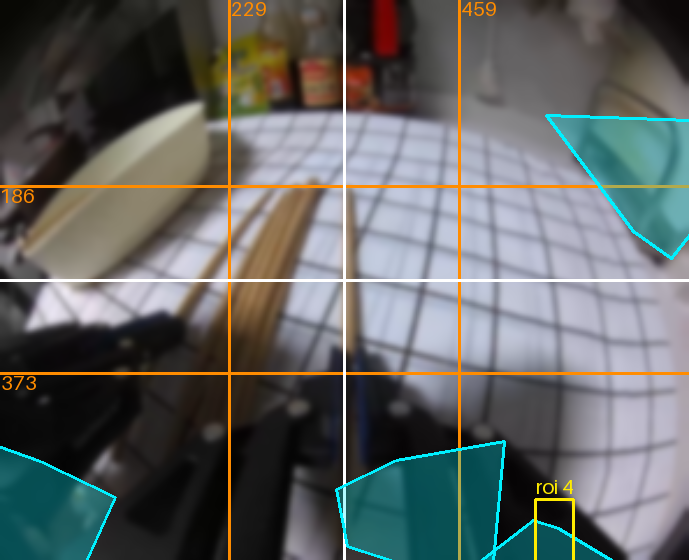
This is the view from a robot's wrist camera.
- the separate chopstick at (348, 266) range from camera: 6 inches
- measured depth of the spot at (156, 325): 5 inches
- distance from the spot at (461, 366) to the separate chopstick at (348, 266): 3 inches
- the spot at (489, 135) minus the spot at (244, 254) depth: 6 inches
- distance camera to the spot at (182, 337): 5 inches
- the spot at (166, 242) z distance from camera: 8 inches
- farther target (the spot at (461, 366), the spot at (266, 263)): the spot at (266, 263)
